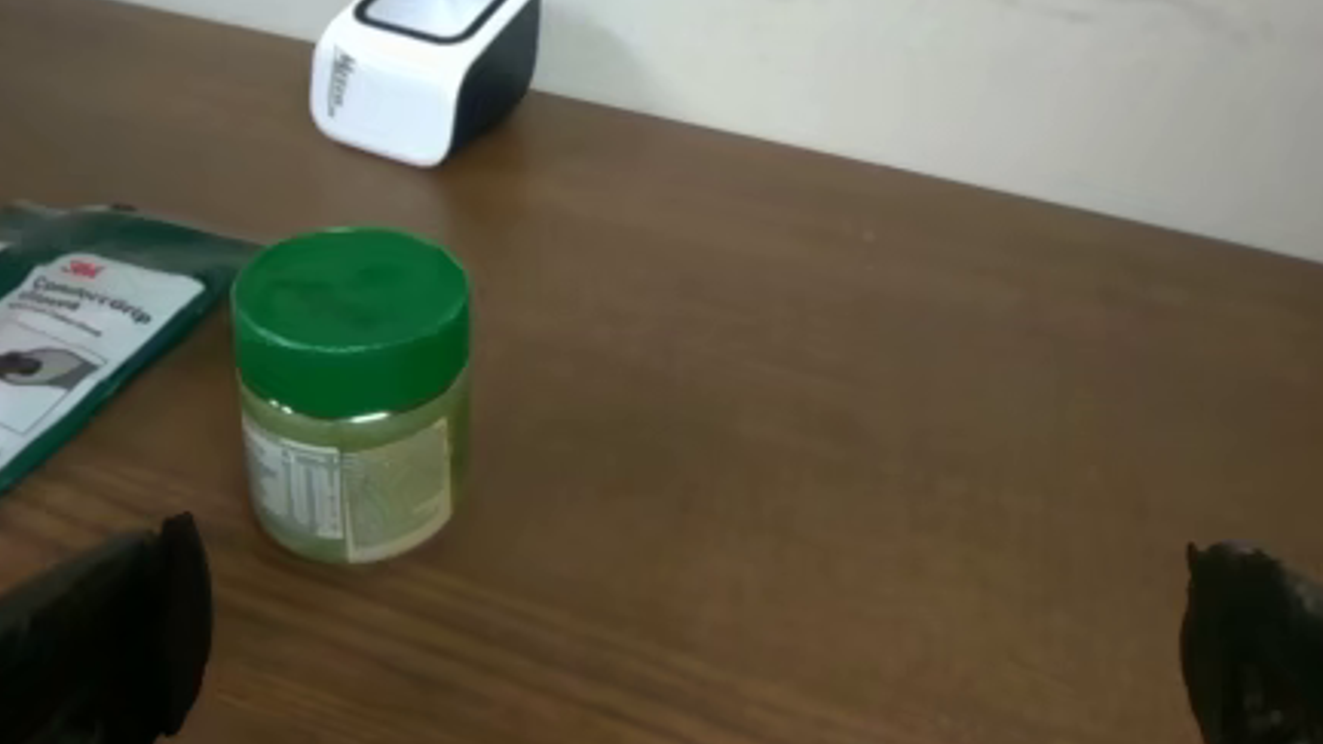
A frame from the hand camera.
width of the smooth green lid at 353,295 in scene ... 0.06 m
